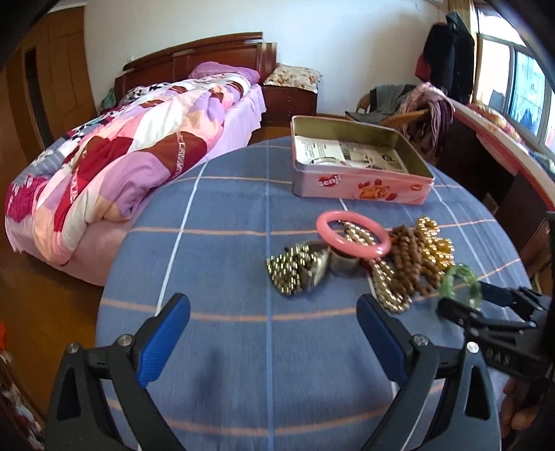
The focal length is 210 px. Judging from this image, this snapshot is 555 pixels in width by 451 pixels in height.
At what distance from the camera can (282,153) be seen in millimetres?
313

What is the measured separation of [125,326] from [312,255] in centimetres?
16.9

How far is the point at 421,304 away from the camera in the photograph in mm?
154

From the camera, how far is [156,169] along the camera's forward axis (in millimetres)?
454

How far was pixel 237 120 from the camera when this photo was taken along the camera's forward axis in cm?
105.0

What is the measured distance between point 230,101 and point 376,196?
111.4 cm

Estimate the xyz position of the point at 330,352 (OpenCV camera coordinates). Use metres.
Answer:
(0.044, 0.086, 0.135)

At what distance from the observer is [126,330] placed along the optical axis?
133mm

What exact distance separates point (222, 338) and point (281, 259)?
0.260ft

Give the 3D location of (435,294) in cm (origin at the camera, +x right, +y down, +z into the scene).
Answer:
(16.4, 5.8, 15.8)

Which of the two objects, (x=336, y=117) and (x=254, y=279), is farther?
(x=336, y=117)

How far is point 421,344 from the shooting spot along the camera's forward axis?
6.0 cm

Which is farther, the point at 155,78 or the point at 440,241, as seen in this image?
the point at 155,78

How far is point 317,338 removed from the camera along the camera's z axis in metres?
0.14

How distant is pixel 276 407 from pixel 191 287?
0.385ft

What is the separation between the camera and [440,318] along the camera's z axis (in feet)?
0.46

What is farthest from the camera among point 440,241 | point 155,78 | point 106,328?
point 155,78

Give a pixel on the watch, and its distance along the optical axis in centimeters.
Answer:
(314, 269), 15.8 centimeters
